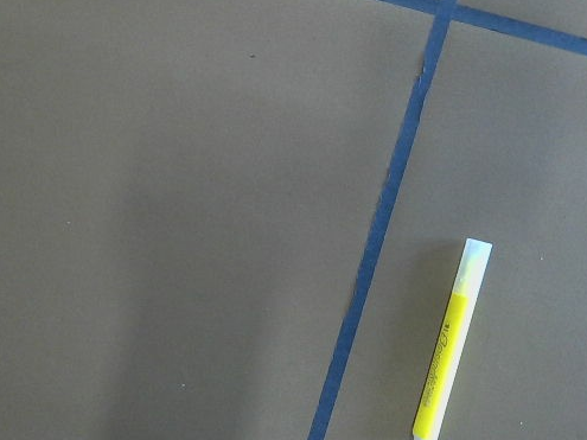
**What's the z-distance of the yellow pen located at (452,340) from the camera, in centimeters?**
33.5 cm from the camera.

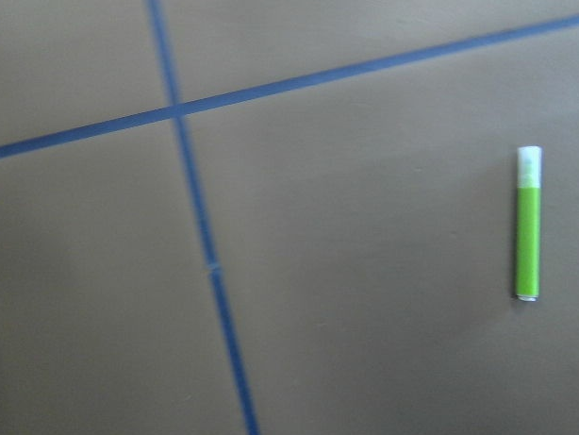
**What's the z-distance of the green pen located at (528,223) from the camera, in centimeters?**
38.4 cm from the camera.

